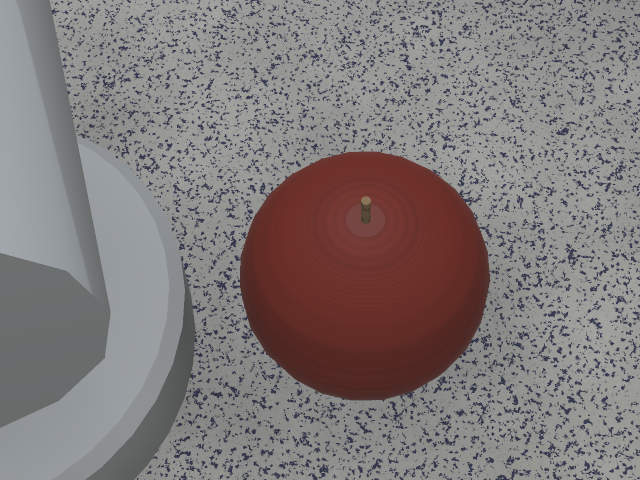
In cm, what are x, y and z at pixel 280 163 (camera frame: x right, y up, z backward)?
(-1.3, 2.5, -40.5)

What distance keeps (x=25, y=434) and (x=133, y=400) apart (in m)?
0.030

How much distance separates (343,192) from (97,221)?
0.078 meters

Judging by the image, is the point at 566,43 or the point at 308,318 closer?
the point at 308,318

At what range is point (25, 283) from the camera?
0.235 m

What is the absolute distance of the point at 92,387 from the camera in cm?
33.2

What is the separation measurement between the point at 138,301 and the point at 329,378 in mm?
59

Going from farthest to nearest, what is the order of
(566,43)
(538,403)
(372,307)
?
(566,43), (538,403), (372,307)

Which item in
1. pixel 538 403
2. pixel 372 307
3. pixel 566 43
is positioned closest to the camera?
pixel 372 307

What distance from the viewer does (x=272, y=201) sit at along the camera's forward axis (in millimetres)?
336

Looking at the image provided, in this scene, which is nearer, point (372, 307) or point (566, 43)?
point (372, 307)

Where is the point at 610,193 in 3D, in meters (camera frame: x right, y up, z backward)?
(0.095, 0.015, -0.397)

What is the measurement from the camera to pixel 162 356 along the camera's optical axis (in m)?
0.337

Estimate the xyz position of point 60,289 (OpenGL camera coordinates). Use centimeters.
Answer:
(-5.1, -1.0, -24.1)

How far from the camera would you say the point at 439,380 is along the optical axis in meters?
0.368

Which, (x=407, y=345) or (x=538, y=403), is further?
(x=538, y=403)

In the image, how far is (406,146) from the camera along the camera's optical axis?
1.335ft

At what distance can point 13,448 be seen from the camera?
12.75 inches

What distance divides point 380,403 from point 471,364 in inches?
1.20

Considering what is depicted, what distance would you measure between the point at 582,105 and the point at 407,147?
0.062 meters

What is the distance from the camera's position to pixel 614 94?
0.415m

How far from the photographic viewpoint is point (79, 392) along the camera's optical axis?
1.086 feet

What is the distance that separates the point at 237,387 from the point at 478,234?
3.50 inches
